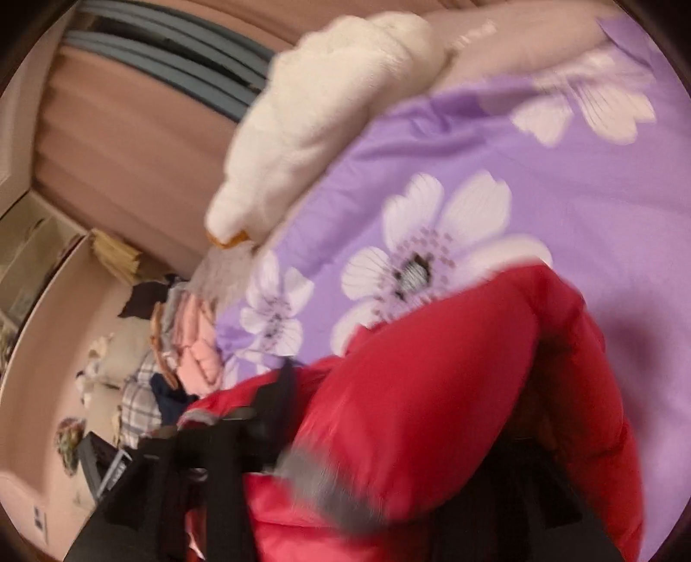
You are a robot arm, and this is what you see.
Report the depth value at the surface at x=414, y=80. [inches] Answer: approx. 9.4 in
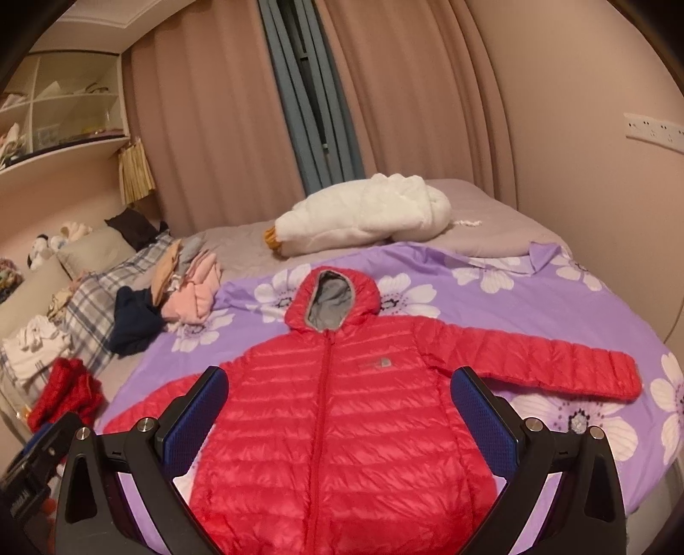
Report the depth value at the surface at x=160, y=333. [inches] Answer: approx. 27.7 in
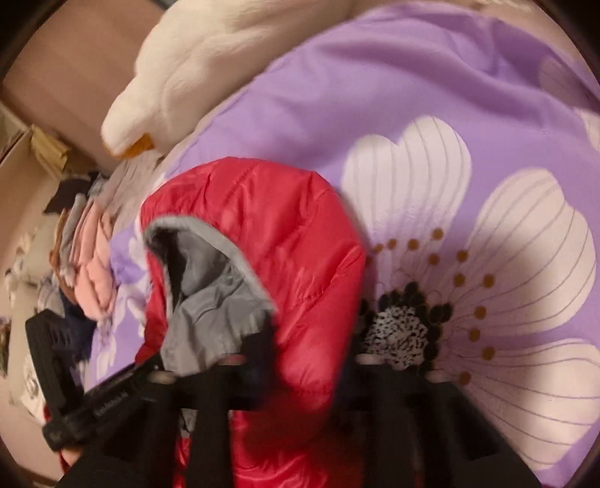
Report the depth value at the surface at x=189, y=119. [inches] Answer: approx. 8.8 in
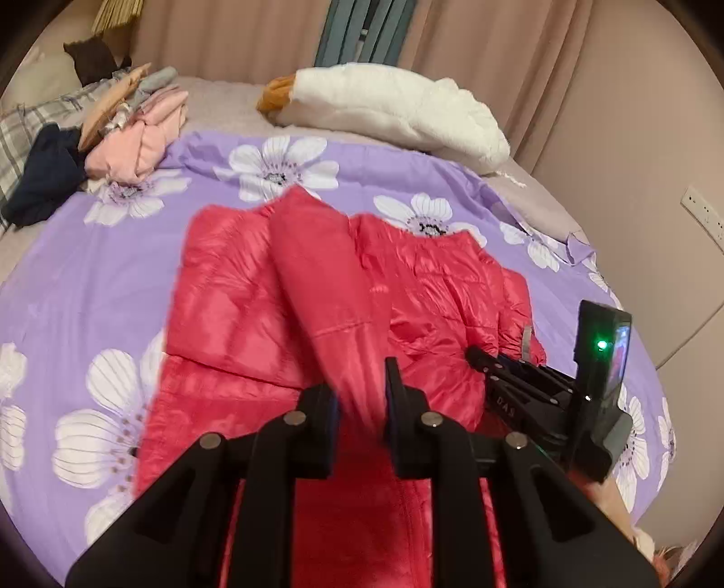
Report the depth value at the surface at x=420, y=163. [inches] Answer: approx. 19.2 in
